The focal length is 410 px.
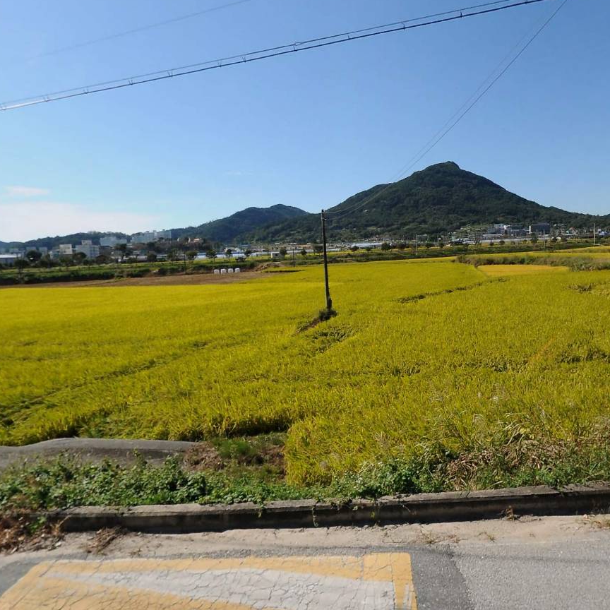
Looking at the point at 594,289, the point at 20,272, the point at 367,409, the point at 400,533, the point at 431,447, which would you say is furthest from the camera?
the point at 20,272

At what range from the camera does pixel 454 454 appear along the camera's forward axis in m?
4.15

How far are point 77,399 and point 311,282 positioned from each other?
25503 mm

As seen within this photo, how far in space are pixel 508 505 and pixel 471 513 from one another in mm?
303

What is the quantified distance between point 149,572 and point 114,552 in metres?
0.46

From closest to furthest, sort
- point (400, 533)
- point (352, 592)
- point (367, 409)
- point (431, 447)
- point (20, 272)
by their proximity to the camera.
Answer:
1. point (352, 592)
2. point (400, 533)
3. point (431, 447)
4. point (367, 409)
5. point (20, 272)

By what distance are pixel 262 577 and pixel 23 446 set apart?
4918mm

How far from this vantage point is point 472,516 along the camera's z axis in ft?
10.9

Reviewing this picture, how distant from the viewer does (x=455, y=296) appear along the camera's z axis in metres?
19.1

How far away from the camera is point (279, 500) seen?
3.71 metres

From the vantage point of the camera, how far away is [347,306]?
18.6 metres

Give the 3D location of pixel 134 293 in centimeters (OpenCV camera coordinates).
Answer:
(-1297, -102, 3358)

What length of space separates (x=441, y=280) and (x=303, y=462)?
2392 cm

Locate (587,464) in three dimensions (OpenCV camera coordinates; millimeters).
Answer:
(2518, 1417, 3537)

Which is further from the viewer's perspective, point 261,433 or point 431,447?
point 261,433

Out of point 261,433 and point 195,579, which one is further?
point 261,433

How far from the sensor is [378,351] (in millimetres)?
10056

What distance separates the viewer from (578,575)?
2.55 meters

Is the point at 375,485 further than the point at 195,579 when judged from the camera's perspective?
Yes

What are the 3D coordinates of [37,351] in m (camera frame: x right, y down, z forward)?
(-7.81, 1.33, 13.24)

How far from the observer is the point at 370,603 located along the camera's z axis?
2612 mm

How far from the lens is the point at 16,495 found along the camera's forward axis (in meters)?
4.22

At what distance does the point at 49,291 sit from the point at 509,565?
43926 mm
